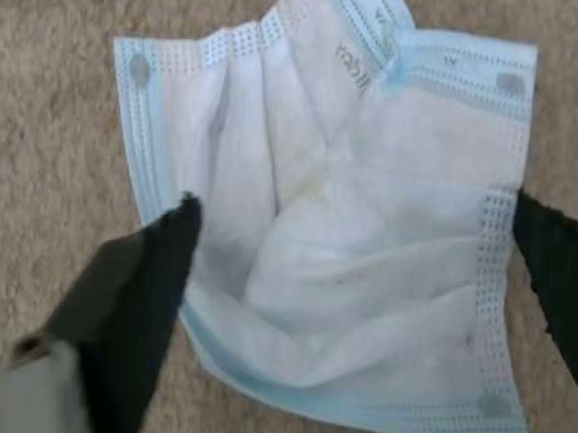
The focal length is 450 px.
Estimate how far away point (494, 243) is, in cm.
12.0
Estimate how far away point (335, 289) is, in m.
0.12
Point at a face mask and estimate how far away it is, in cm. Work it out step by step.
Position in the image: (348, 142)
Edges: (132, 176), (518, 185)
Size in pixels = sqrt((518 - 132)^2 + (185 - 176)^2) = 386 px
Physical size ≈ 11.4 cm
Distance from the camera = focal length * physical size / size in pixels = 450 * 11.4 / 386 = 13.3 cm
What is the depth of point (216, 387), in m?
0.13
